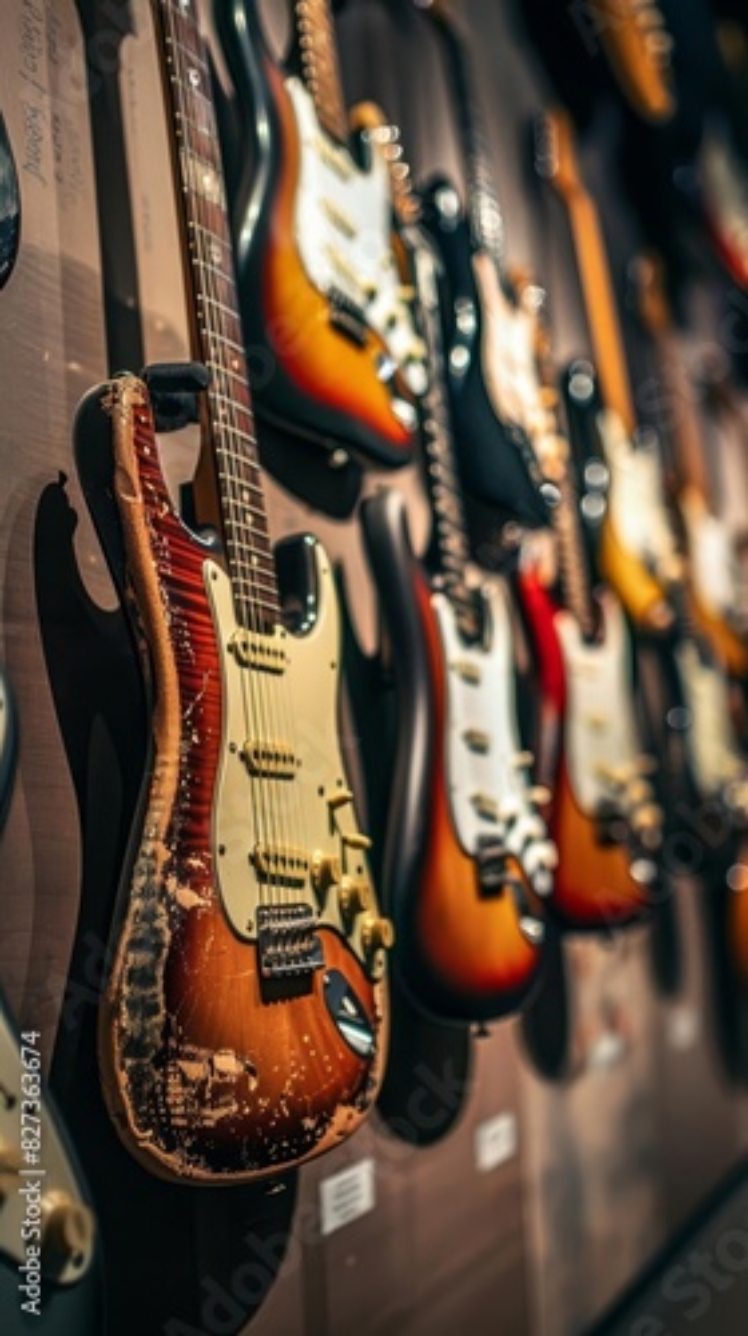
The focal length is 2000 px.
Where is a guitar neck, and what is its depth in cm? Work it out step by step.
Pixel: (444, 452)
Edges: (418, 233), (466, 634)
Size in the image = √((466 − 418)² + (634 − 233)²) = 404 px
Real size ≈ 45.6 cm
Depth = focal length × real size ÷ size in the image = 2000 × 45.6 ÷ 404 = 225.7 cm
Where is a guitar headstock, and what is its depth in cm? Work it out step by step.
Pixel: (391, 156)
Edges: (364, 102), (415, 223)
Size in the image = √((415 − 364)² + (223 − 102)²) = 131 px
Real size ≈ 14.7 cm
Depth = focal length × real size ÷ size in the image = 2000 × 14.7 ÷ 131 = 224.4 cm
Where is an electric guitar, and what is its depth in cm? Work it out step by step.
Pixel: (468, 738)
Edges: (396, 145), (484, 1019)
Size in the image = √((484 − 396)² + (1019 − 145)²) = 878 px
Real size ≈ 93.3 cm
Depth = focal length × real size ÷ size in the image = 2000 × 93.3 ÷ 878 = 212.5 cm
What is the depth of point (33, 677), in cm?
171.7
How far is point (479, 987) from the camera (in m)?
2.075
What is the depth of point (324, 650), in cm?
187.6
